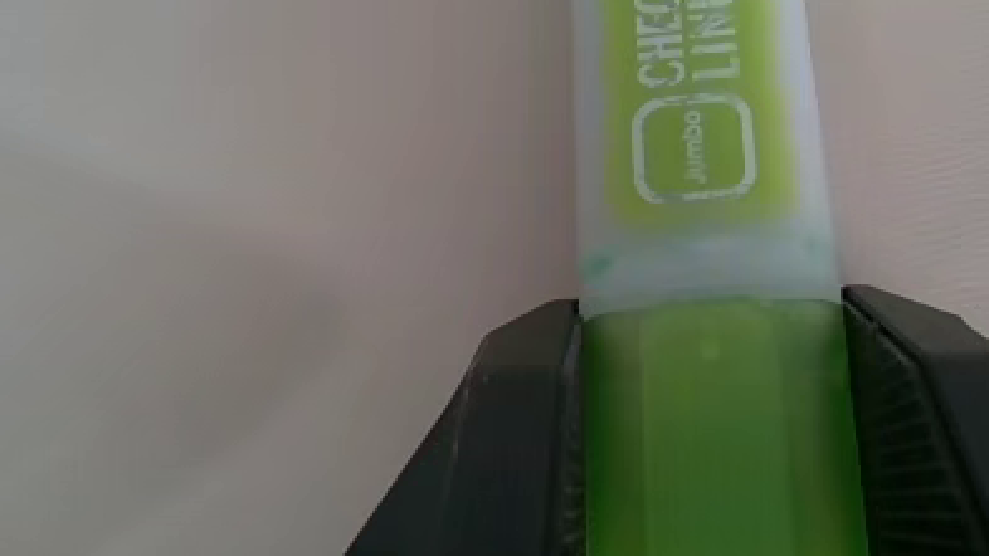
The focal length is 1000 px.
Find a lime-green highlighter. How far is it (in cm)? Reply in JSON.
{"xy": [726, 496], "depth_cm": 8.2}
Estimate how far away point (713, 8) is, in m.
0.10
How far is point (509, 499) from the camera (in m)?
0.06
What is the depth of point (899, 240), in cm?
10.7
